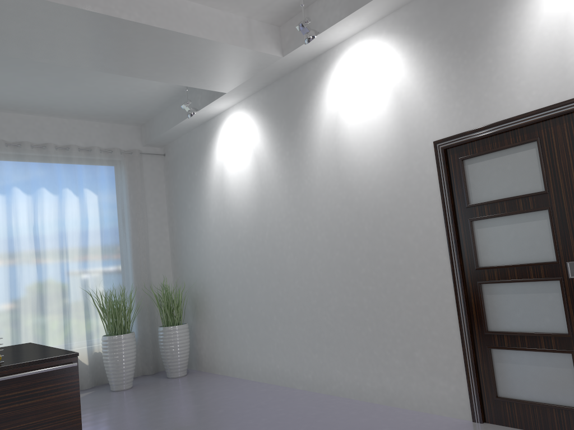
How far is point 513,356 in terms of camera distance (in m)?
3.36

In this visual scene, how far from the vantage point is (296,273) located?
16.6 ft

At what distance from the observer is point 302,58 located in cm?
476

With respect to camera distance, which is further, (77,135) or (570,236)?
(77,135)

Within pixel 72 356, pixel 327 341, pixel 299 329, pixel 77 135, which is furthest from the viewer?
pixel 77 135

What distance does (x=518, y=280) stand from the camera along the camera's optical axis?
10.8ft

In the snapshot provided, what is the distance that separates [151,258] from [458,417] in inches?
187

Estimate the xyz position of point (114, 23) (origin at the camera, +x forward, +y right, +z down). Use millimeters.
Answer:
(3773, -1308, -1453)

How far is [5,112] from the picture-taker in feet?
20.1

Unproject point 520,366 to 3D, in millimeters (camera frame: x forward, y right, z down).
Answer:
(3322, 1560, 1013)

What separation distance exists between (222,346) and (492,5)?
15.4 ft

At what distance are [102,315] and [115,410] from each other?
1.74 meters

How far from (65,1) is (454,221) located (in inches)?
125

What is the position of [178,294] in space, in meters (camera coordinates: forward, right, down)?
(6.64, -1.45, 1.07)

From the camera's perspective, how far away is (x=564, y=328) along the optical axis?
3.10 metres

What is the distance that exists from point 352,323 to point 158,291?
11.6 feet

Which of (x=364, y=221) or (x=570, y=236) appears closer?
(x=570, y=236)

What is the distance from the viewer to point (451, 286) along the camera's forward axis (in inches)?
145

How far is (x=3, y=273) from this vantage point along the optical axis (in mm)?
5780

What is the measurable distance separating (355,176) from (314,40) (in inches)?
49.6

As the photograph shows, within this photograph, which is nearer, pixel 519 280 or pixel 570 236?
pixel 570 236

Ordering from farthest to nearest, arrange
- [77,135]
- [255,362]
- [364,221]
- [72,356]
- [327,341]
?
[77,135]
[255,362]
[327,341]
[364,221]
[72,356]

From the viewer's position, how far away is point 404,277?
400cm
